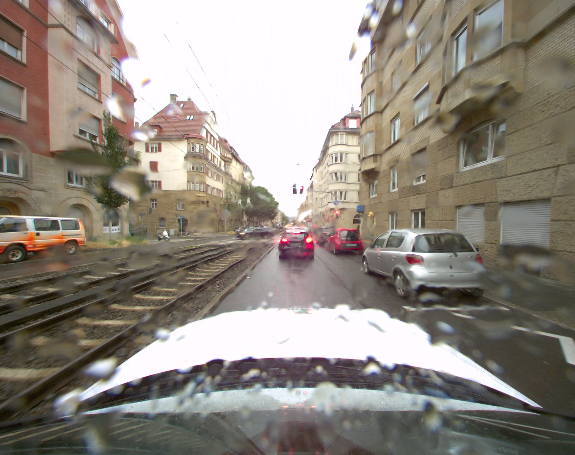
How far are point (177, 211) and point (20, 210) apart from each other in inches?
960

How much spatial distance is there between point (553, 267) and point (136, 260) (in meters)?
14.1

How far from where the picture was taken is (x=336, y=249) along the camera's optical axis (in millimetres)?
11795

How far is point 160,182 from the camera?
37277 millimetres

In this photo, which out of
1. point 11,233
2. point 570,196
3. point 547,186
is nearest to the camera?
point 570,196

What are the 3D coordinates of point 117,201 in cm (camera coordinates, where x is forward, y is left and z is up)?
(1490, 1203, 171)

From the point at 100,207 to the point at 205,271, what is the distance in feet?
54.2

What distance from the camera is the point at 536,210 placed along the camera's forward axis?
6.11 metres

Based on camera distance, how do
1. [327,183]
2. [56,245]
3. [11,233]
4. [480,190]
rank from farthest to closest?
[327,183]
[56,245]
[11,233]
[480,190]

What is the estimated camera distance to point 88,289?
5582 millimetres

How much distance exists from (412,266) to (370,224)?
640 inches

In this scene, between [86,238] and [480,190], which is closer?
[480,190]

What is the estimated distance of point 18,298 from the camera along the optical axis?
16.2ft

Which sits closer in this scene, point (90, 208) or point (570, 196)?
point (570, 196)

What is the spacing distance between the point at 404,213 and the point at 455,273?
31.5 feet

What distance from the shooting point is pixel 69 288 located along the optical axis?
5142 mm

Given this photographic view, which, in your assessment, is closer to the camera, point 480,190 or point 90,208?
point 480,190

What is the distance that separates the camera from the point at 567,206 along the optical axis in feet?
17.5

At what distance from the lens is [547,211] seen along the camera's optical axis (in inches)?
229

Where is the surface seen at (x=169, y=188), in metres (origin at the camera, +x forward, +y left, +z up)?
(37.25, 21.13, 6.42)

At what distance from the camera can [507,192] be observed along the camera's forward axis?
681cm

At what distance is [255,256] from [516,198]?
417 inches

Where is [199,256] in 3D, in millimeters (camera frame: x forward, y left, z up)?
(10925, 4644, -1519)
